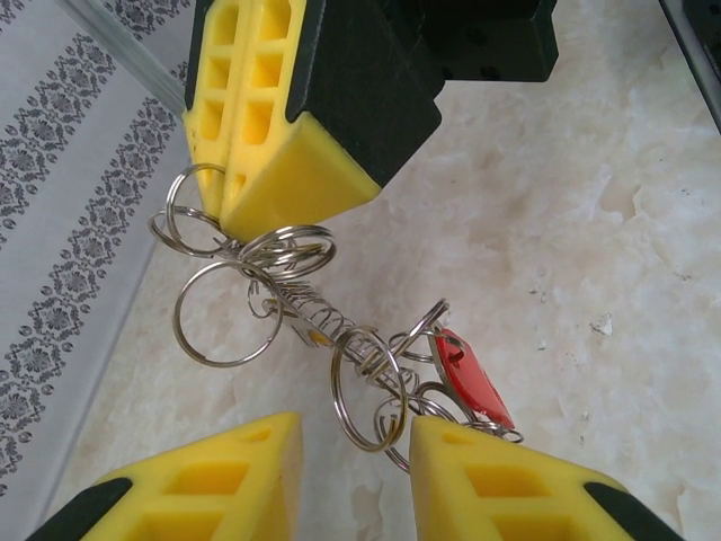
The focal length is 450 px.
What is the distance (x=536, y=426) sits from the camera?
296mm

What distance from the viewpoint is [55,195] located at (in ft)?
2.070

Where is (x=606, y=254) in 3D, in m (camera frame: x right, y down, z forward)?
(0.190, -0.015, 0.329)

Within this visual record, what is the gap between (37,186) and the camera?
61.3 centimetres

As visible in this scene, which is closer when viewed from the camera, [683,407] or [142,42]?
[683,407]

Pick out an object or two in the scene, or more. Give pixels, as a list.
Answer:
- keyring (319, 325)

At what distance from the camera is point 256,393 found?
44.0 centimetres

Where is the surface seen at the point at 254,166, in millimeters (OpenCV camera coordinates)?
(-23, -25, 104)

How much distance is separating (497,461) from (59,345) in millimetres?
679

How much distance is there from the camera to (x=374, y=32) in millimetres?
102

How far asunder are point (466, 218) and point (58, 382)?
1.858 feet

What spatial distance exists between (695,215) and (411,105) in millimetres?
296

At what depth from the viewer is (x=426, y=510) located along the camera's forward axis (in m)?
0.078

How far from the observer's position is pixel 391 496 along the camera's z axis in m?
0.322

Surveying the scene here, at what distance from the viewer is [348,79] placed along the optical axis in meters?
0.100

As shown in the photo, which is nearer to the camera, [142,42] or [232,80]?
[232,80]

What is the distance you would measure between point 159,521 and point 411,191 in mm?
438

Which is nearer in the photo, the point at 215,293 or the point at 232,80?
the point at 232,80
